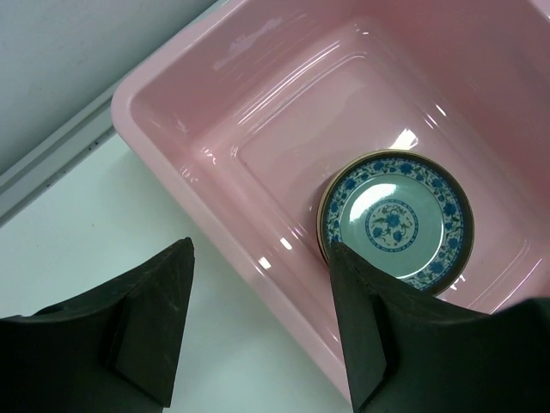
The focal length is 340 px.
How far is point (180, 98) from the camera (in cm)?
29.1
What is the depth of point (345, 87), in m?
0.391
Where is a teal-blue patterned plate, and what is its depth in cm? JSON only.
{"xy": [392, 206], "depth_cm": 34.3}
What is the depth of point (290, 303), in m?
0.240
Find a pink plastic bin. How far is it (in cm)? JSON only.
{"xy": [266, 95], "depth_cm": 38.6}
